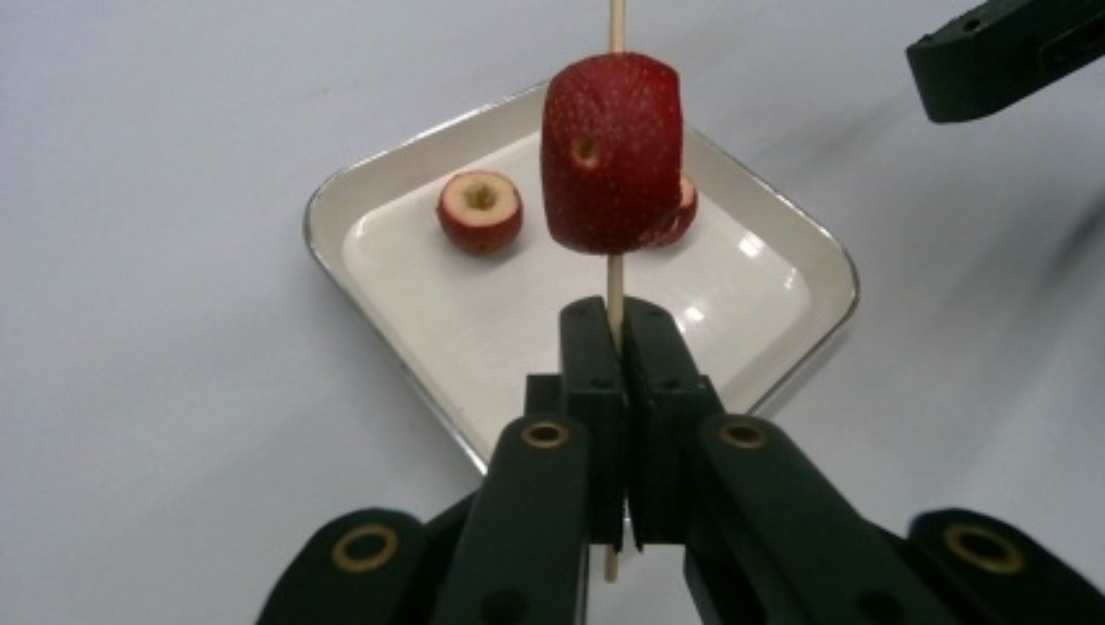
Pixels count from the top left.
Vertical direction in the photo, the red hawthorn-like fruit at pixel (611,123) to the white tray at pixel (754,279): down.
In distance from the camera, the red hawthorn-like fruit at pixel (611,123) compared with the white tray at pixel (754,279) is closer.
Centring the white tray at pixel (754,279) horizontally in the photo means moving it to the left.
